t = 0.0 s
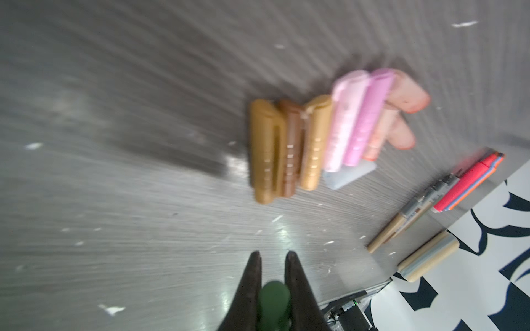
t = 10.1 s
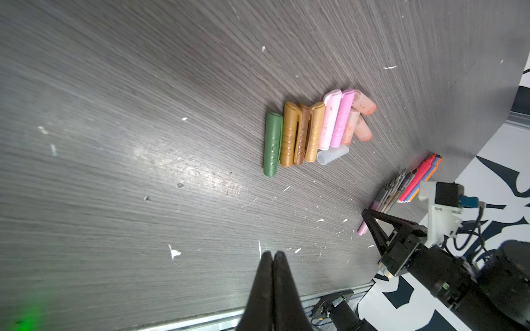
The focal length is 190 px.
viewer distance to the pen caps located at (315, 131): 0.18 m
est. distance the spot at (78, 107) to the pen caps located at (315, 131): 0.17 m
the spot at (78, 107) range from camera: 0.10 m
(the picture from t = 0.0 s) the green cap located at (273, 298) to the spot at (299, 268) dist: 0.02 m
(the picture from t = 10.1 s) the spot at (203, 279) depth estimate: 0.22 m
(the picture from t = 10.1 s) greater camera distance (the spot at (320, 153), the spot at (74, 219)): the spot at (320, 153)
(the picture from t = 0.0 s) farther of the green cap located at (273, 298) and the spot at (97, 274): the spot at (97, 274)
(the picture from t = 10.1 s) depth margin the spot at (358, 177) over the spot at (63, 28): 0.20 m
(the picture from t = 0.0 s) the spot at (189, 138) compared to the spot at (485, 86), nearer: the spot at (189, 138)
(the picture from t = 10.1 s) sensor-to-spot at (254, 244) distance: 0.24 m
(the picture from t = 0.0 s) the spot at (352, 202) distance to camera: 0.19 m
